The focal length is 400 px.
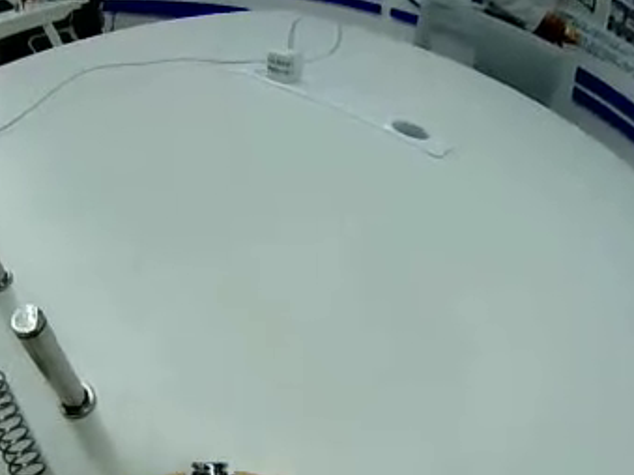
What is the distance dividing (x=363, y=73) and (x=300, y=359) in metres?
0.494

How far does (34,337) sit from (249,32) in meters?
0.756

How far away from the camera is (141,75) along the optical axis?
445mm

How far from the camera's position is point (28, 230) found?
7.91 inches

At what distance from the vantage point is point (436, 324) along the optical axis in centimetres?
20.2

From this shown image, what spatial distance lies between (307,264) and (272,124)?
0.605ft

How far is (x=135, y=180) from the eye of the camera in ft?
0.839

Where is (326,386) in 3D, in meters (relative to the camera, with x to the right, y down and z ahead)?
(0.006, 0.063, 0.162)

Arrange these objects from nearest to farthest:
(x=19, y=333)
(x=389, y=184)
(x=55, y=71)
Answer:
(x=19, y=333)
(x=389, y=184)
(x=55, y=71)

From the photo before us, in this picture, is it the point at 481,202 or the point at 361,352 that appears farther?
the point at 481,202

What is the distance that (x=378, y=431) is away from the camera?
15.0 centimetres

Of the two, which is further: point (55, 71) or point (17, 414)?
point (55, 71)

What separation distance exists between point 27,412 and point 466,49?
1.041 meters

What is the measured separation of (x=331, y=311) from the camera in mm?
195

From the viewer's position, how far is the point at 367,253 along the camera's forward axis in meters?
0.235

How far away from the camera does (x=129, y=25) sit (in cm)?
332.8

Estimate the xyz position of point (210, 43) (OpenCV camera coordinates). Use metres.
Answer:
(-0.160, -0.338, 0.605)

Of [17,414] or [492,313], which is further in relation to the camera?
[492,313]

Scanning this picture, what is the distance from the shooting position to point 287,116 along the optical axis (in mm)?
373

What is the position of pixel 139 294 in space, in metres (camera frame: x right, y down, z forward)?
(-0.088, 0.028, 0.180)

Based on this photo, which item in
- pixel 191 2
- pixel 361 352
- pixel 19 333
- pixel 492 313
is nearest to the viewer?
pixel 19 333

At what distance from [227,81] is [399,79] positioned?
272mm

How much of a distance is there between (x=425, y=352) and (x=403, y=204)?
0.127m
